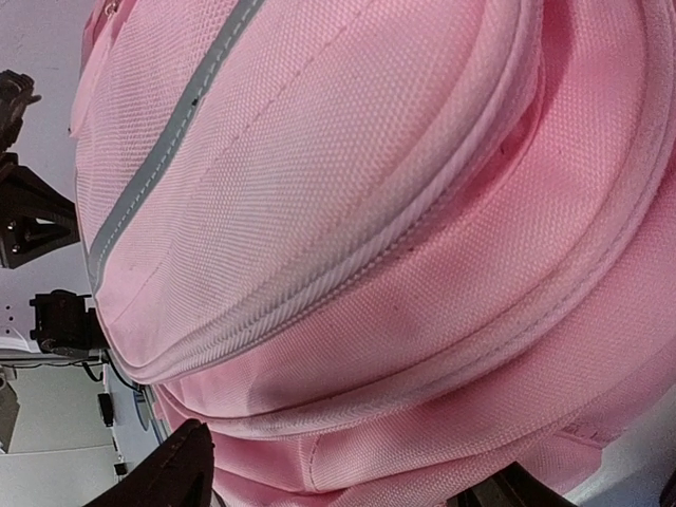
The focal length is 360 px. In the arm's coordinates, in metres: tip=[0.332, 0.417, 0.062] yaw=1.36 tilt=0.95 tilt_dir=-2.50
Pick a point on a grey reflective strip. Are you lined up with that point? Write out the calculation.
Grey reflective strip: pixel (149, 174)
Where the gripper would land if it went straight down: (338, 436)
Error right in the image ≈ -0.050 m
Error up in the image ≈ 0.080 m
Image right, in the arm's axes = (cos(yaw), sin(yaw)) = (cos(1.36), sin(1.36)) = (0.209, 0.978)
Image up, in the arm's axes = (-sin(yaw), cos(yaw)) = (-0.978, 0.209)
Move = error right × image right + error up × image up = -0.050 × (0.209, 0.978) + 0.080 × (-0.978, 0.209) = (-0.089, -0.032) m
Goal = tip + move = (0.332, 0.417) + (-0.089, -0.032) = (0.243, 0.385) m
Distance to move = √((-0.089)² + (-0.032)²) = 0.095 m
Lined up (within 0.02 m)? 0.095 ≥ 0.02, so no
